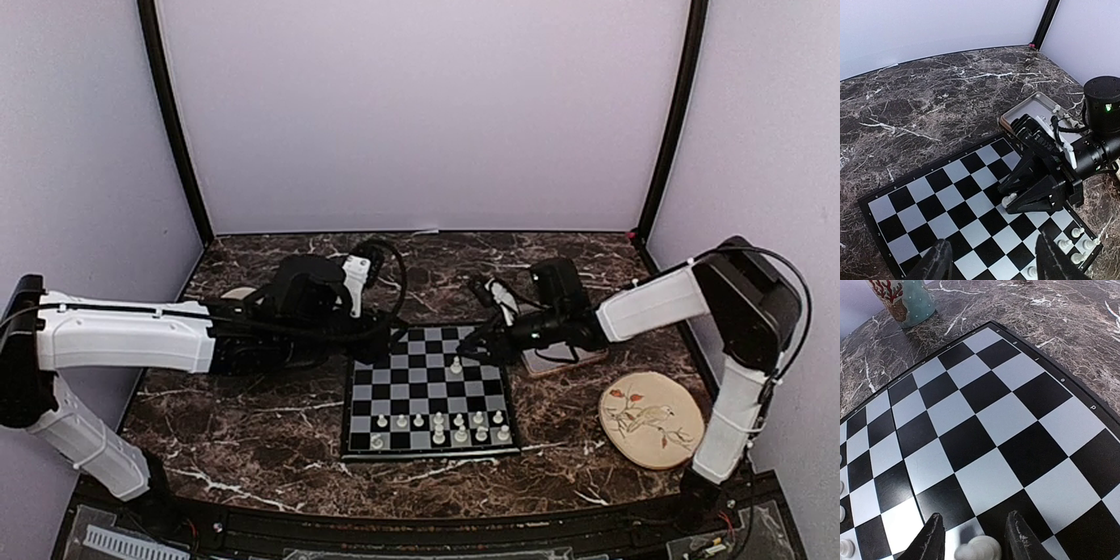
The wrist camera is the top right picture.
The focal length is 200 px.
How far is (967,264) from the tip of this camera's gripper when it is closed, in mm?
170

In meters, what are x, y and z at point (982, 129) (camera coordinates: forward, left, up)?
(0.390, -0.005, 0.020)

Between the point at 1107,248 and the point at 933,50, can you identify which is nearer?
the point at 1107,248

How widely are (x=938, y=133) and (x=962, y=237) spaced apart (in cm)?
19.4

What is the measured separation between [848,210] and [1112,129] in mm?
385

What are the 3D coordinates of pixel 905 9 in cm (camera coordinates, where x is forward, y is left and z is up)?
(40.2, 18.8, 32.1)

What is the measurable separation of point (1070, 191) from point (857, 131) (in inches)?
14.54

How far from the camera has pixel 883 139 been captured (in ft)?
1.097

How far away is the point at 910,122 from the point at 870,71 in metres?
0.247

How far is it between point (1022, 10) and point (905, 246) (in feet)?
2.450

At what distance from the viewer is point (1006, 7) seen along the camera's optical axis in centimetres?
55.7

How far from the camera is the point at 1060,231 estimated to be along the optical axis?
0.885 feet

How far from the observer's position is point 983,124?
40.0cm

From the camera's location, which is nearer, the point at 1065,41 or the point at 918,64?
the point at 918,64

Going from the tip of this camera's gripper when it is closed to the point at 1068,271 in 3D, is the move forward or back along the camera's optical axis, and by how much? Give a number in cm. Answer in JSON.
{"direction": "back", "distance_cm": 3.5}

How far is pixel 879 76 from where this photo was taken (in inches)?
17.25

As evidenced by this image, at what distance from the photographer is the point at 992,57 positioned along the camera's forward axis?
58.0 cm

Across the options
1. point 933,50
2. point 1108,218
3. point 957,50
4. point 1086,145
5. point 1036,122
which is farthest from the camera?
point 957,50

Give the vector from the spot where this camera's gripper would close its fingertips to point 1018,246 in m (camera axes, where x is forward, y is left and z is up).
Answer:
(0.156, -0.045, -0.094)

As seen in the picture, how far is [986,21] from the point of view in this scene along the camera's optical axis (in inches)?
22.27

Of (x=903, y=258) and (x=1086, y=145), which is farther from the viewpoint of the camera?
(x=1086, y=145)

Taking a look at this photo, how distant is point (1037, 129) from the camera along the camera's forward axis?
198mm

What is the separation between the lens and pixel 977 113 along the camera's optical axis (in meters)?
0.415

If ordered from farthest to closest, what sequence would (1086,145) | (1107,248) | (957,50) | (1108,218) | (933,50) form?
(957,50), (933,50), (1108,218), (1107,248), (1086,145)

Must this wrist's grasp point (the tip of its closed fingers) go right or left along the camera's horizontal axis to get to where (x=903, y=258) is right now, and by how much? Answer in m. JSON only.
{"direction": "left", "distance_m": 0.106}

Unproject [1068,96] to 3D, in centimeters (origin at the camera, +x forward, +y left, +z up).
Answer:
(53.2, -25.5, 12.6)

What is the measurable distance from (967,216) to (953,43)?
0.510m
